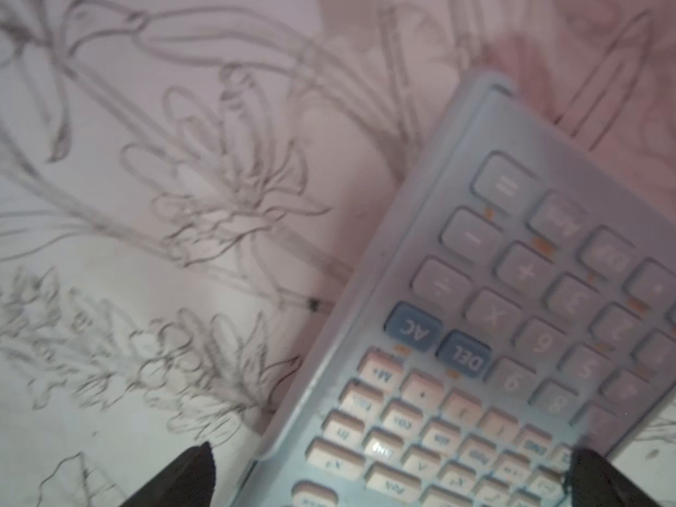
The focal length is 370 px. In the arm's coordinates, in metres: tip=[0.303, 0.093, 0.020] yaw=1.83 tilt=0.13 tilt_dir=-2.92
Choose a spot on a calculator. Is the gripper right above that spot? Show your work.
Calculator: pixel (466, 402)
Spot straight below the gripper: (386, 473)
Offset right in the image ~ 0.018 m
Offset up in the image ~ 0.022 m
Image right, in the arm's axes = (cos(yaw), sin(yaw)) = (cos(1.83), sin(1.83)) = (-0.256, 0.967)
Image up, in the arm's axes = (-sin(yaw), cos(yaw)) = (-0.967, -0.256)
Move = offset right * image right + offset up * image up = 0.018 * (-0.256, 0.967) + 0.022 * (-0.967, -0.256) = (-0.026, 0.012) m
Target = tip + move = (0.303, 0.093) + (-0.026, 0.012) = (0.277, 0.105) m
Distance to move = sqrt((-0.026)**2 + 0.012**2) = 0.029 m
Lined up (within 0.02 m)? 0.029 >= 0.02, so no
